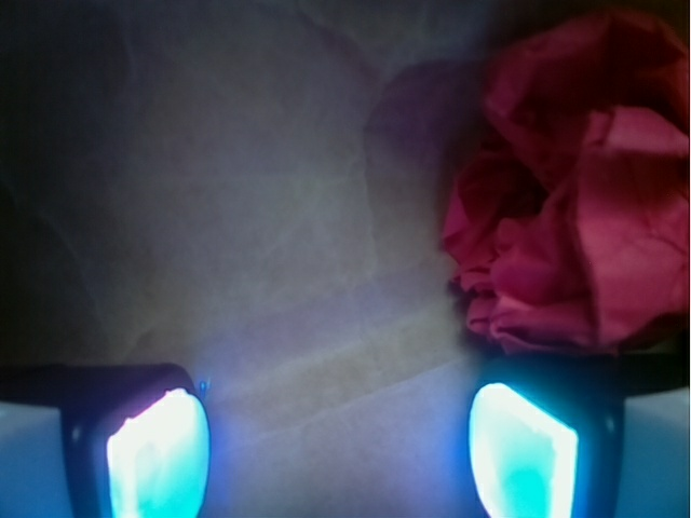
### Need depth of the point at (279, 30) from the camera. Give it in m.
0.096 m

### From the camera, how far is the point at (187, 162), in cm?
9.3 cm

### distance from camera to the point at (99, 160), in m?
0.092 m

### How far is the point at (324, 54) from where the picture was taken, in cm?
9.6 cm

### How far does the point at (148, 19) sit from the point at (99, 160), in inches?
1.7 in

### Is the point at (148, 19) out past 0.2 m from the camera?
nope

